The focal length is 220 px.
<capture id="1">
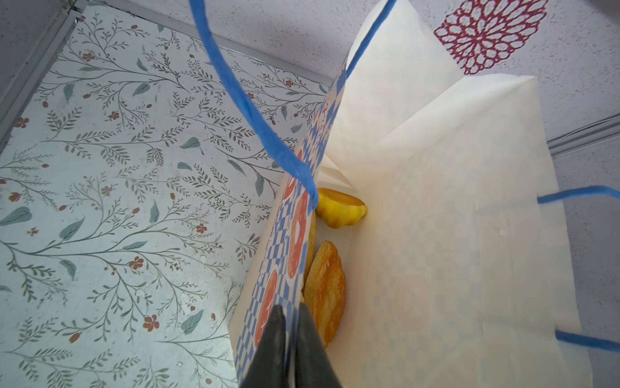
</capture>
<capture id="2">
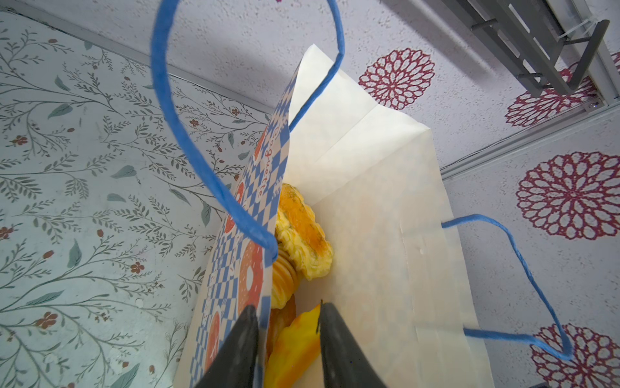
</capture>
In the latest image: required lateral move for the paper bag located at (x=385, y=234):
right
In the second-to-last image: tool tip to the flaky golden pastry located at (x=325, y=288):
22.0 centimeters
